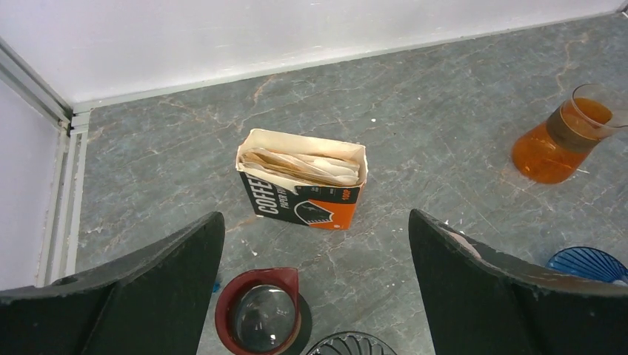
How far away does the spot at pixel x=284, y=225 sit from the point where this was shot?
approx. 447 millimeters
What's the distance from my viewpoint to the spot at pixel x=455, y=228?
approx. 447 millimeters
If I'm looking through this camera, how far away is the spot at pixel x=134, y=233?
approx. 439 millimeters
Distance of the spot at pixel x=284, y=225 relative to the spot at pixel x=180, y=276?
approx. 347 millimeters
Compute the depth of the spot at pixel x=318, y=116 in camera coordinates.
approx. 541 millimeters
